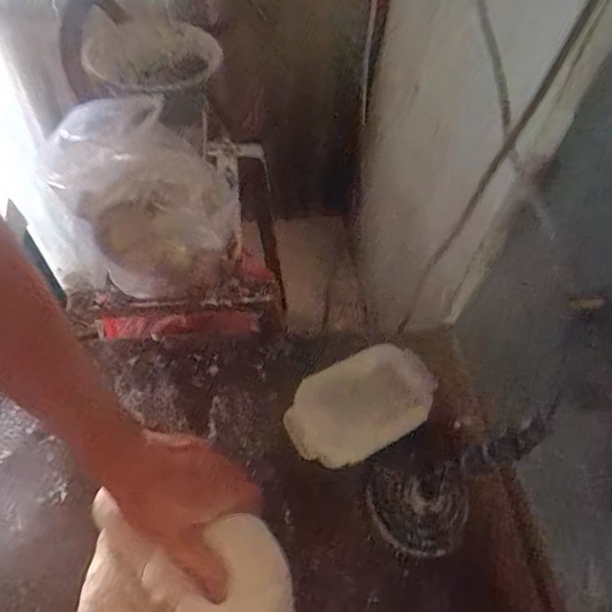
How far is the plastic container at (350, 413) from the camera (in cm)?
52.0
